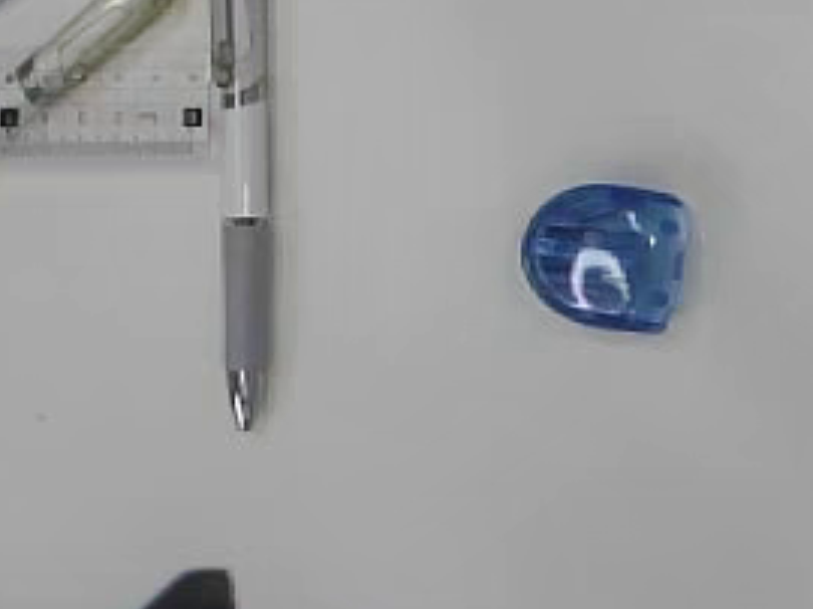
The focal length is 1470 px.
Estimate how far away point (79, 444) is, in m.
0.40
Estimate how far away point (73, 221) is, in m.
0.41
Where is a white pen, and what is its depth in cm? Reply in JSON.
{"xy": [242, 22], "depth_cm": 39.4}
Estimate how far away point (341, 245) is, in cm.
39.8
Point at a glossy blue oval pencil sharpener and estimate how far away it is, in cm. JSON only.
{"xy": [603, 254], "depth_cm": 37.1}
